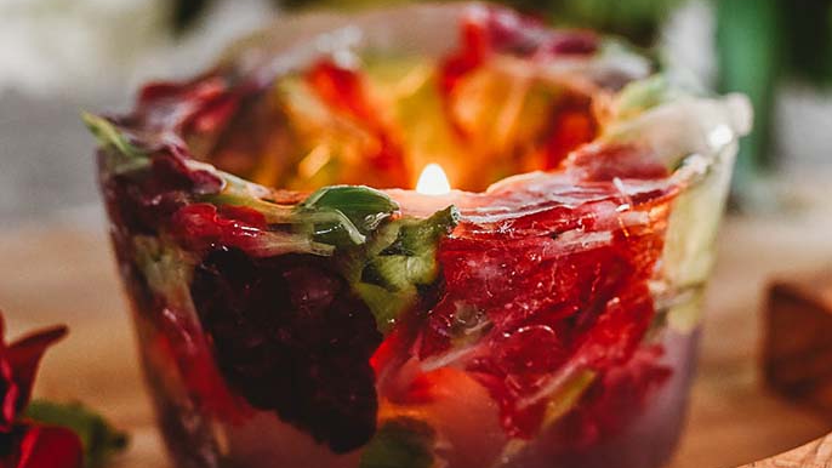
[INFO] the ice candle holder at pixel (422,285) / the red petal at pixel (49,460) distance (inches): 3.9
